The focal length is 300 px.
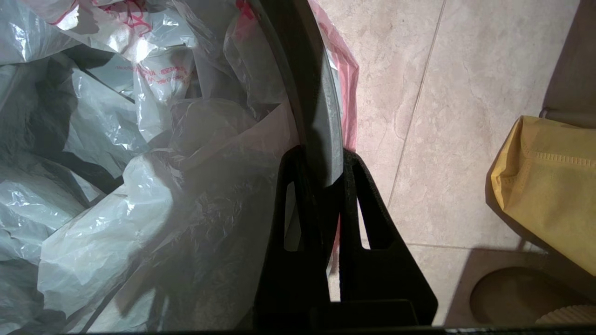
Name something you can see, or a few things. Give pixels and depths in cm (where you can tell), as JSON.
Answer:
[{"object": "ring", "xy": [321, 116]}, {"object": "yellow bag", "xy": [544, 185], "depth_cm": 39.7}]

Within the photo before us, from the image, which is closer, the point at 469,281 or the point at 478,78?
the point at 478,78

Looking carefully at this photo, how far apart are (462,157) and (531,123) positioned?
0.346ft

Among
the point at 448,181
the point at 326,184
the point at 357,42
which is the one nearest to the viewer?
the point at 326,184

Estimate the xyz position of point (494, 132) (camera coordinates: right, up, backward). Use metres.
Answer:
(0.293, 0.053, -0.447)

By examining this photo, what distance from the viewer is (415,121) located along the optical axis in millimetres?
414

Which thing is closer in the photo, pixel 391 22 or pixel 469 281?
pixel 391 22

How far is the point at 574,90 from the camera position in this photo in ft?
1.50

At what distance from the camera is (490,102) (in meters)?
0.43

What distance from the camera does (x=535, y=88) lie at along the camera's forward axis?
17.36 inches

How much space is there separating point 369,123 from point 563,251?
31.3 cm

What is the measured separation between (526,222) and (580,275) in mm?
216

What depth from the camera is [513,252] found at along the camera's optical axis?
52.0 centimetres

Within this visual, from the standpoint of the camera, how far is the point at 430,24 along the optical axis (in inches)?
14.99

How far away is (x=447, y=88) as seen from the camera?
411 millimetres

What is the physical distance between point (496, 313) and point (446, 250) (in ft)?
0.41

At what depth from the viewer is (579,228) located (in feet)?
1.22

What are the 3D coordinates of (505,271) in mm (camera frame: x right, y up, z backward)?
(356, -180, -513)
